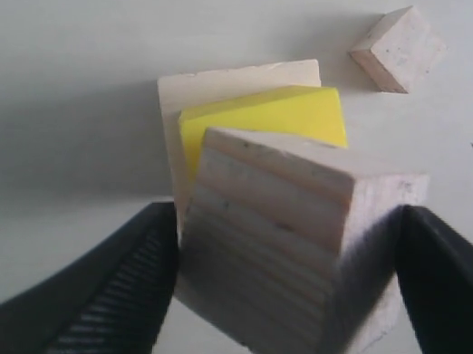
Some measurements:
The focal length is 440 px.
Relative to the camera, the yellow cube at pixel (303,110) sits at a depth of 165 millimeters.
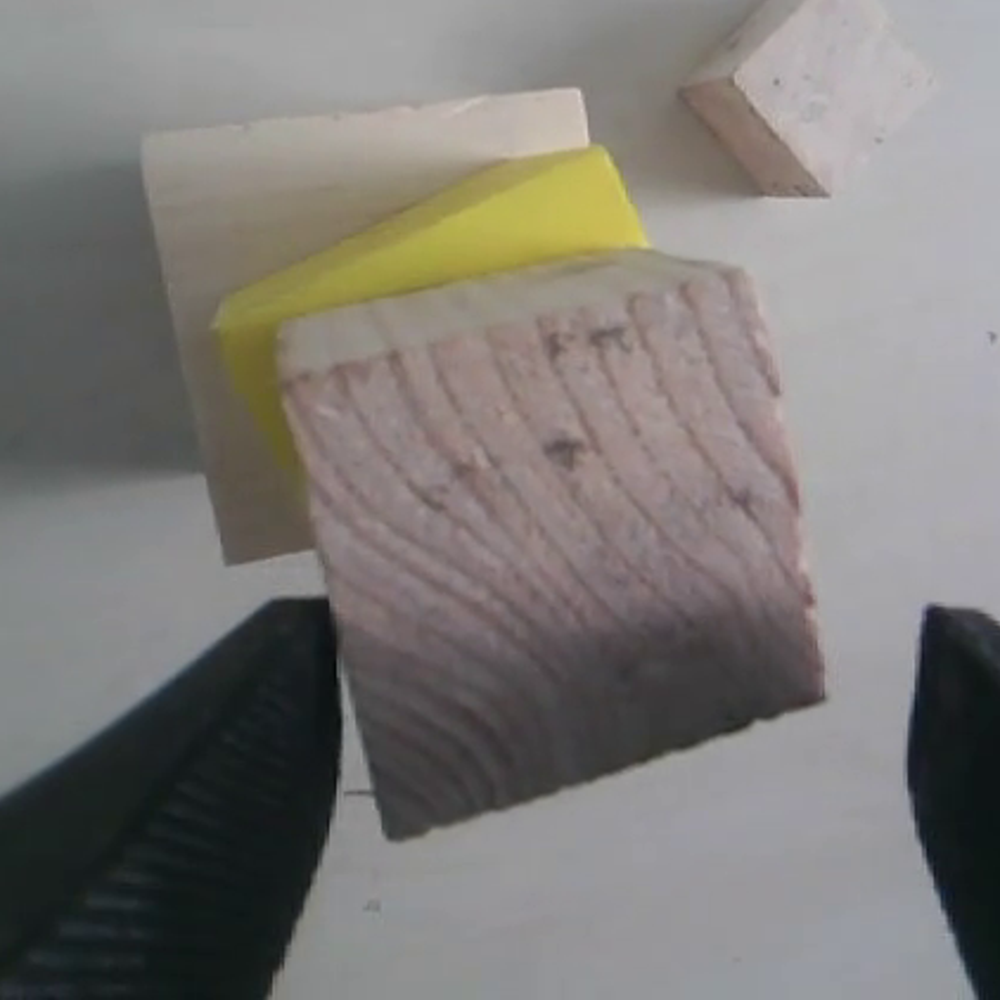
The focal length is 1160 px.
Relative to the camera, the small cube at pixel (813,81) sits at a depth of 273 millimeters.
